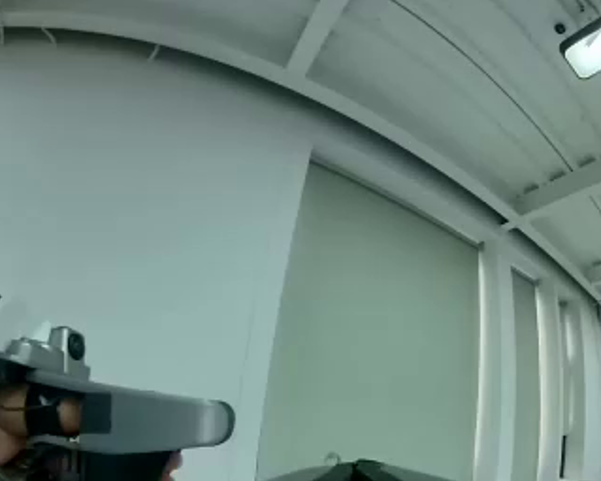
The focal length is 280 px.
Q1. For this image, determine the depth of point (372, 108). In inches, please.
A1. 60.2 inches

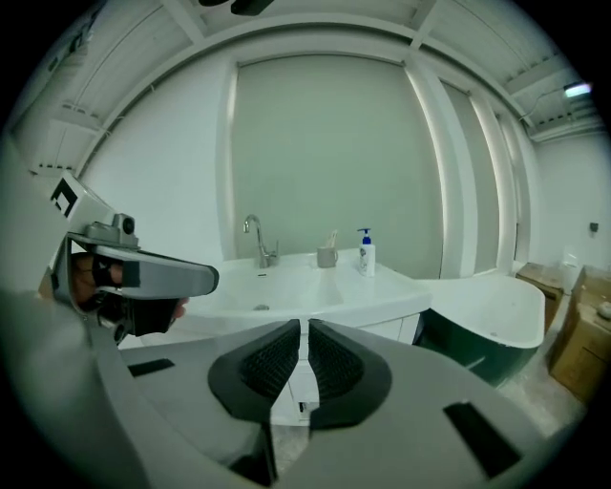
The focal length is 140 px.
Q2. For this image, determine the depth of the white counter @ (406, 286). In inches, please.
A2. 13.6 inches

